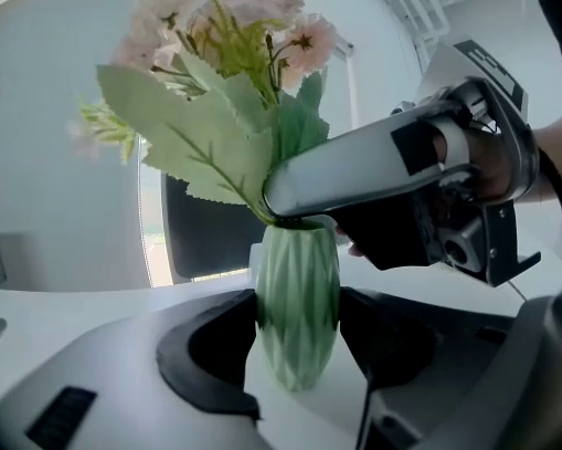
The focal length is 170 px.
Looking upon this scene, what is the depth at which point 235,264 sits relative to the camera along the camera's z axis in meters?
0.263

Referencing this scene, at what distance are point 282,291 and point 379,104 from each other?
35.06 inches

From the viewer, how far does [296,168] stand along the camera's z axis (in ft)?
0.220

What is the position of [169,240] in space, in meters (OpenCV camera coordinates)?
(-0.154, 0.023, 0.211)

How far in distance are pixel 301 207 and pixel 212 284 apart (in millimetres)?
240

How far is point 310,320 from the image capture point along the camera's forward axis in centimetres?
9.1

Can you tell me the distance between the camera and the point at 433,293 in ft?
0.605

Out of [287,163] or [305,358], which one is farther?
[305,358]

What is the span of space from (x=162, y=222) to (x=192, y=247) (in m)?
0.298

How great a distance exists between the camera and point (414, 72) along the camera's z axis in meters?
0.667

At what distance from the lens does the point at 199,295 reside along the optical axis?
0.222m

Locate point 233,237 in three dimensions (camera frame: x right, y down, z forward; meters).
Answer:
(-0.072, 0.019, 0.253)

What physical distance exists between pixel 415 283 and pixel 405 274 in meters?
0.033

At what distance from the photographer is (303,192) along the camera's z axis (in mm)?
69

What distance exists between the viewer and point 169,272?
0.468 meters

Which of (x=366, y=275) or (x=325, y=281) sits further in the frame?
(x=366, y=275)

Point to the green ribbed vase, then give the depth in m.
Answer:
(299, 291), 0.091 m

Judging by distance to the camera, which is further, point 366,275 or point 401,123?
point 366,275
